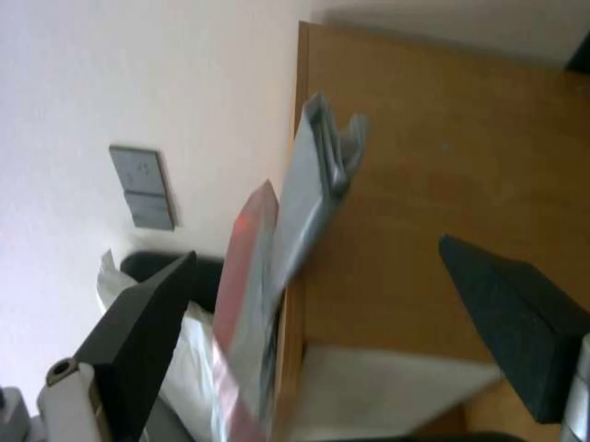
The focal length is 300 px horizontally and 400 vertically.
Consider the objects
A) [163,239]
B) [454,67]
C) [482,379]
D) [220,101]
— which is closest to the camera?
[482,379]

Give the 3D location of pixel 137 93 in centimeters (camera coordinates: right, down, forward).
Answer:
(-25.4, -15.6, 47.4)

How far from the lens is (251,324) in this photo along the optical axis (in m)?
0.220

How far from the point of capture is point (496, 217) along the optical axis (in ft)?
0.895

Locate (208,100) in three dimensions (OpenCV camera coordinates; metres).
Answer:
(-0.142, -0.148, 0.481)

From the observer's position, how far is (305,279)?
0.713ft

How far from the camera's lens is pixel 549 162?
1.059 ft

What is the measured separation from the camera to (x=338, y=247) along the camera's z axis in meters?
0.234

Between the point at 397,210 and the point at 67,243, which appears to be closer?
the point at 397,210

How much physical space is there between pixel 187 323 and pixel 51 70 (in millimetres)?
431

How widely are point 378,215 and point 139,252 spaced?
66.6 cm

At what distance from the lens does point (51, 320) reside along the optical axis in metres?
0.957

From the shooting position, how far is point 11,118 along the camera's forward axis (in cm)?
50.6

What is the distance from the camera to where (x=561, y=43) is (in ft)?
1.379

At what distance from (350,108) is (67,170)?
567mm

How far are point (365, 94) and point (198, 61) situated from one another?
25.7 cm

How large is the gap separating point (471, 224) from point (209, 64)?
14.98 inches

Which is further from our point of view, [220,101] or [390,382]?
[220,101]

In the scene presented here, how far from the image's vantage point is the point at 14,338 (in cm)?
104.8

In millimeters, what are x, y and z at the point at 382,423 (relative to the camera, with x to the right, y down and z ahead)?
(92, 161, 320)

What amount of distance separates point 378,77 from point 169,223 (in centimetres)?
50.3

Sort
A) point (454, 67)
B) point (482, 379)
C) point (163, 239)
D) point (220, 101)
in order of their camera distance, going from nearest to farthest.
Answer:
1. point (482, 379)
2. point (454, 67)
3. point (220, 101)
4. point (163, 239)

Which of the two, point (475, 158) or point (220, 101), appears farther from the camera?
point (220, 101)
